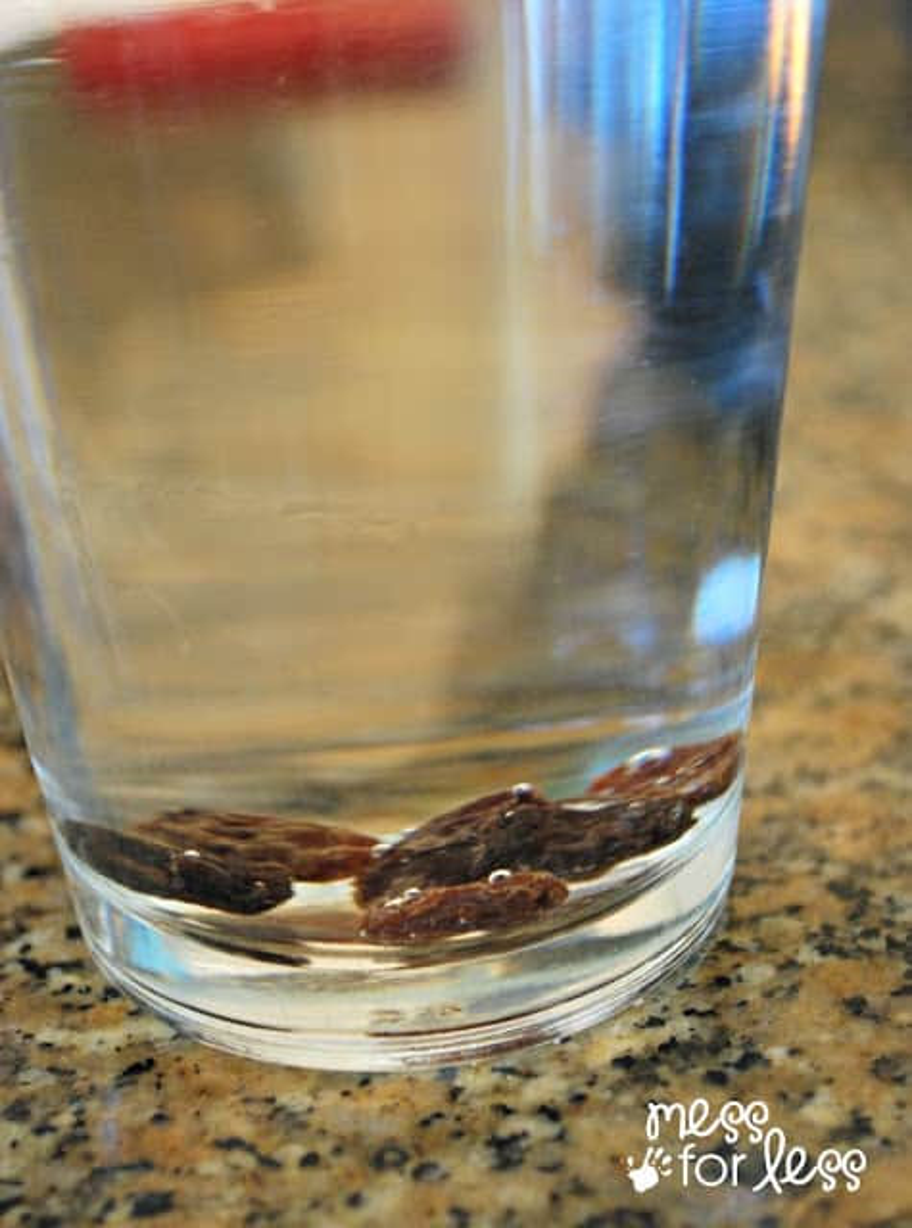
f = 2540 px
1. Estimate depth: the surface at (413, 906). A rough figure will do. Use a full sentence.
The distance between the camera and the surface at (413, 906) comes out to 0.21 metres.
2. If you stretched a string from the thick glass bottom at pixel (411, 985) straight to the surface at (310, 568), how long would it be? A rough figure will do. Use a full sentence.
The thick glass bottom at pixel (411, 985) and the surface at (310, 568) are 0.04 metres apart.
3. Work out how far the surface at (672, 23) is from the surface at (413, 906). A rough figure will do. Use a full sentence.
In the real scene, the surface at (672, 23) and the surface at (413, 906) are separated by 0.07 metres, point to point.
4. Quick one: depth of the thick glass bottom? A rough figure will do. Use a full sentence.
The estimated depth of the thick glass bottom from the camera is 0.21 metres.
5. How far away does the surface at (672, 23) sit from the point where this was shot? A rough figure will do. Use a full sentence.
The range from the camera to the surface at (672, 23) is 0.19 metres.
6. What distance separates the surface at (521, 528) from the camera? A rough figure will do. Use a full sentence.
Looking through the camera, the surface at (521, 528) is about 0.20 metres away.
